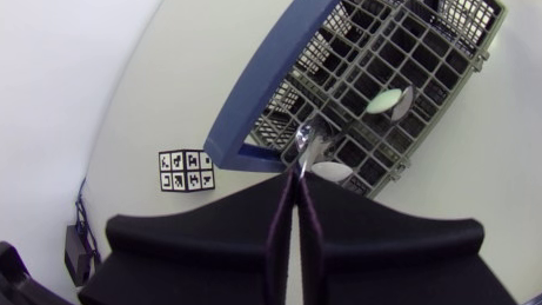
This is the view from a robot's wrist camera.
In this image, which is closer: the basket at [423, 24] or the spot at pixel [178, 57]? Answer in a sentence. Answer: That's the basket at [423, 24].
What depth does the camera see the spot at pixel [276, 78] at in inches? Tell me briefly. Answer: Approximately 4.3 inches.
depth of the spot at pixel [140, 65]
In inches, please. Answer in a sentence. Answer: The depth is 20.3 inches.
Let me know the depth of the spot at pixel [81, 180]. In inches, please. Answer in a sentence. Answer: It's about 26.4 inches away.
The spot at pixel [160, 136] closer than the spot at pixel [454, 85]? (yes/no) Answer: No
